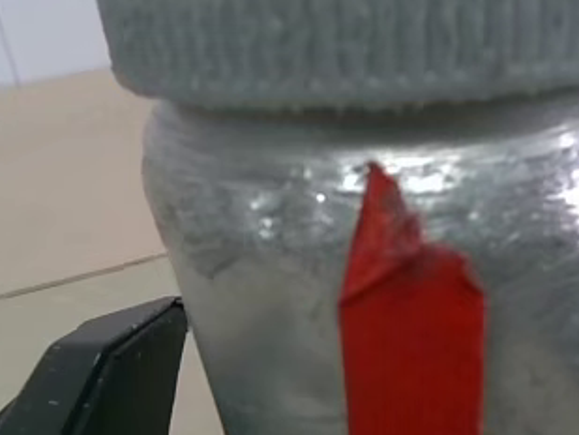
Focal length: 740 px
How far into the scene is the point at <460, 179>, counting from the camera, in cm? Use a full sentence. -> The point at <460, 179> has a depth from the camera of 5.5 centimetres.
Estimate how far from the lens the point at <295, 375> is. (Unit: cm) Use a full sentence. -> The distance from the camera to the point at <295, 375> is 6.3 centimetres.
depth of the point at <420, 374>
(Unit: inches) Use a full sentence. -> Looking through the camera, the point at <420, 374> is about 2.2 inches away.
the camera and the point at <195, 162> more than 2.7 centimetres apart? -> yes
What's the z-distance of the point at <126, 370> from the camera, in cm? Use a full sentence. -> In camera coordinates, the point at <126, 370> has a depth of 7.7 centimetres.
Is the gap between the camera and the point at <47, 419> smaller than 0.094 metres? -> yes
